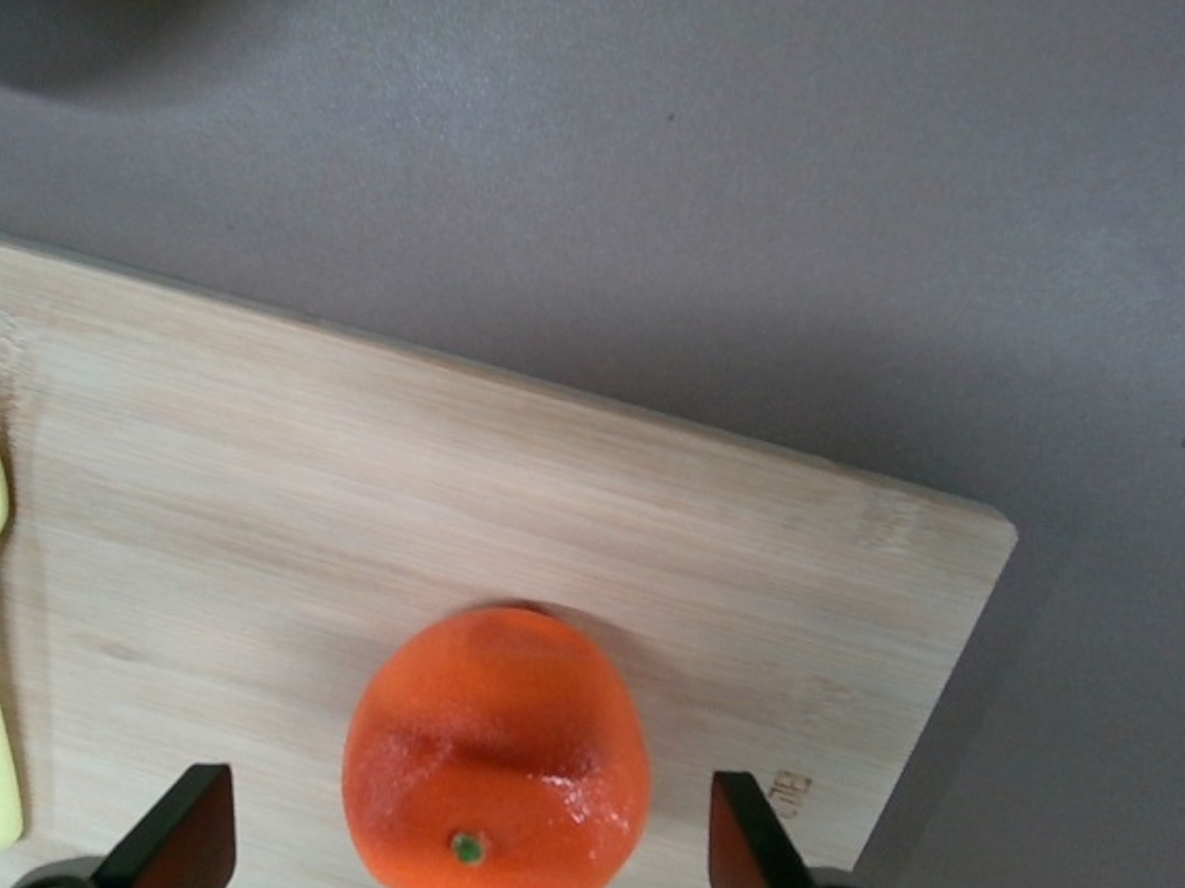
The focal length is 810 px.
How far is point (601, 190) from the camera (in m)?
0.196
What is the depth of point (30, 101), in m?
0.203
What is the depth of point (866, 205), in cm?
19.1
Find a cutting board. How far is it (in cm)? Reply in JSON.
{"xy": [372, 584], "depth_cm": 22.2}
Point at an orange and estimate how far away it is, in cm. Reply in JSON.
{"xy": [497, 766], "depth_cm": 17.5}
